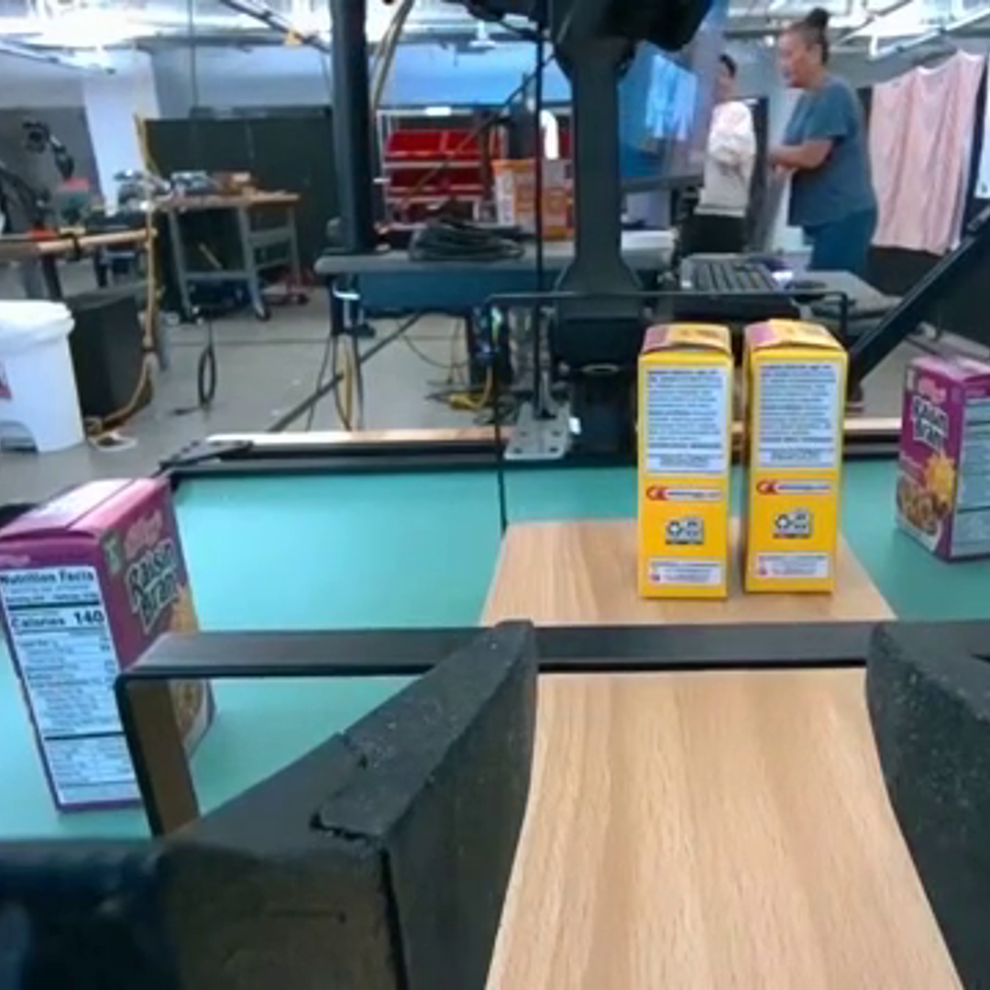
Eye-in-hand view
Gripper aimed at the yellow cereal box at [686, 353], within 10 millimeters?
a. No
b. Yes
a
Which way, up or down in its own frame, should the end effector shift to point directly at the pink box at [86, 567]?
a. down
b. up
a
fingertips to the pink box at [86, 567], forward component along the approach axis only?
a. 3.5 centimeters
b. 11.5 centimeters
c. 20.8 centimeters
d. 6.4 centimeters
c
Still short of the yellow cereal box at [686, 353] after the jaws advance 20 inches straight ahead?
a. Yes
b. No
b
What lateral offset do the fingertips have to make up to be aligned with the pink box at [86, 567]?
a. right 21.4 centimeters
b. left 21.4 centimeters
b
